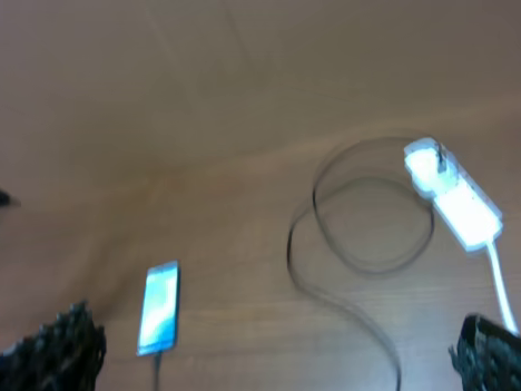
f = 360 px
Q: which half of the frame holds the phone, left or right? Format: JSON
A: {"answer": "left"}
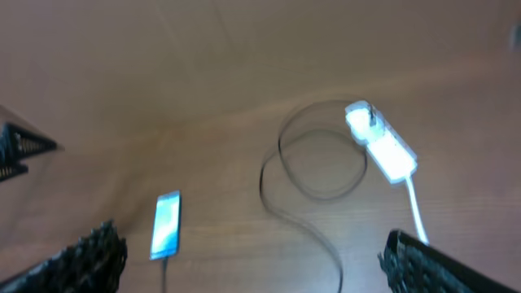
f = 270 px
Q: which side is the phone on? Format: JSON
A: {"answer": "left"}
